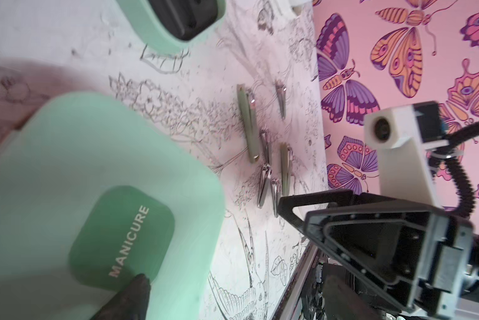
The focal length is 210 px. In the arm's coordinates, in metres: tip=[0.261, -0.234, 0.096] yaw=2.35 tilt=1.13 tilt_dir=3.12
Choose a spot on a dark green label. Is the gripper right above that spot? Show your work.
Dark green label: at (119, 247)
Spot straight below the gripper: (141, 267)
Error right in the picture ≈ -0.033 m
Error up in the picture ≈ 0.017 m
Picture right, in the arm's axes = (cos(yaw), sin(yaw)) = (cos(2.35), sin(2.35)) = (-0.703, 0.711)
Picture up, in the arm's axes = (-sin(yaw), cos(yaw)) = (-0.711, -0.703)
Move = error right · picture right + error up · picture up = -0.033 · (-0.703, 0.711) + 0.017 · (-0.711, -0.703) = (0.011, -0.035) m
New position = tip + move = (0.261, -0.234) + (0.011, -0.035) = (0.272, -0.269) m
Length of the move = √(0.011² + (-0.035)²) = 0.037 m
Lined up (within 0.02 m)? 0.037 ≥ 0.02, so no
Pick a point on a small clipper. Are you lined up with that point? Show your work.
Small clipper: at (245, 96)
Spot straight below the gripper: (141, 267)
Error right in the picture ≈ 0.099 m
Error up in the picture ≈ 0.157 m
Picture right, in the arm's axes = (cos(yaw), sin(yaw)) = (cos(2.35), sin(2.35)) = (-0.703, 0.711)
Picture up, in the arm's axes = (-sin(yaw), cos(yaw)) = (-0.711, -0.703)
Move = error right · picture right + error up · picture up = 0.099 · (-0.703, 0.711) + 0.157 · (-0.711, -0.703) = (-0.181, -0.040) m
New position = tip + move = (0.261, -0.234) + (-0.181, -0.040) = (0.080, -0.274) m
Length of the move = √((-0.181)² + (-0.040)²) = 0.185 m
Lined up (within 0.02 m)? 0.185 ≥ 0.02, so no
